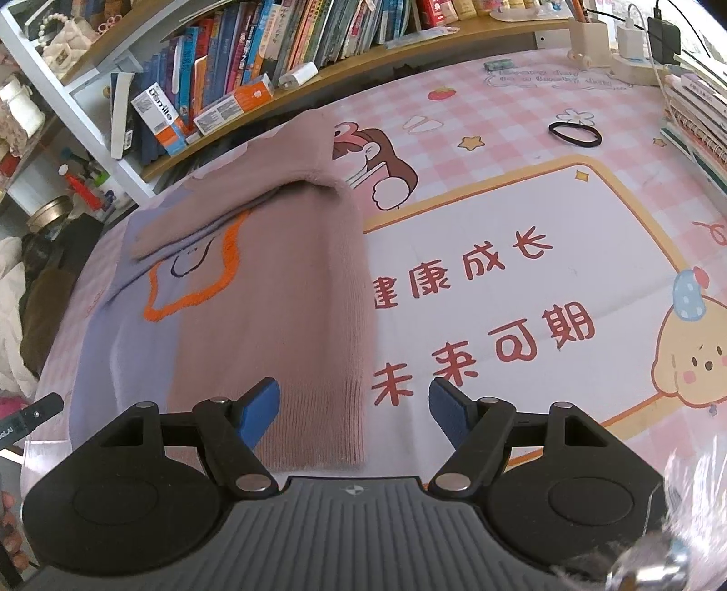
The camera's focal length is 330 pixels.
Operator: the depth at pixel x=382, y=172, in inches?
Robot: Roughly 12.0 inches
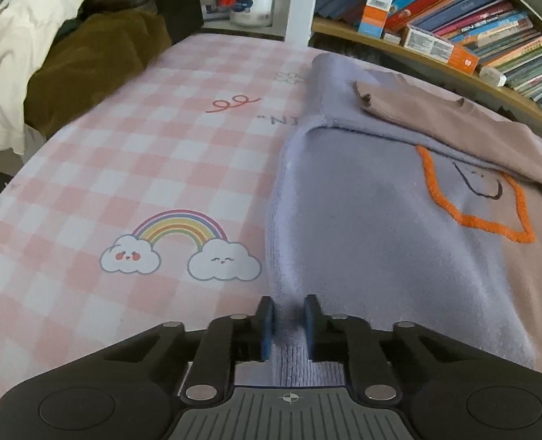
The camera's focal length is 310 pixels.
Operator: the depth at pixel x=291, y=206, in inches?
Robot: Roughly 8.1 inches
